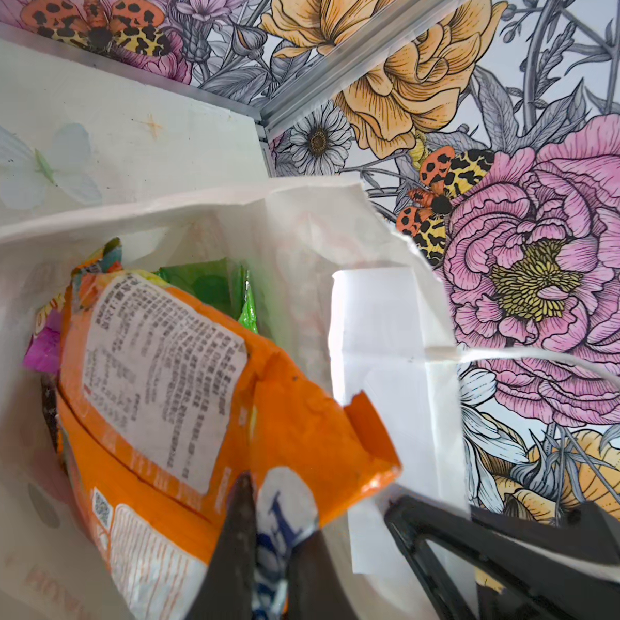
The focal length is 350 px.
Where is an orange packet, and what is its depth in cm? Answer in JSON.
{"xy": [188, 405], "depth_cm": 10.3}
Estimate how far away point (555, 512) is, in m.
0.472
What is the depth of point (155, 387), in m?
0.111
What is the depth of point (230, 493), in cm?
8.8
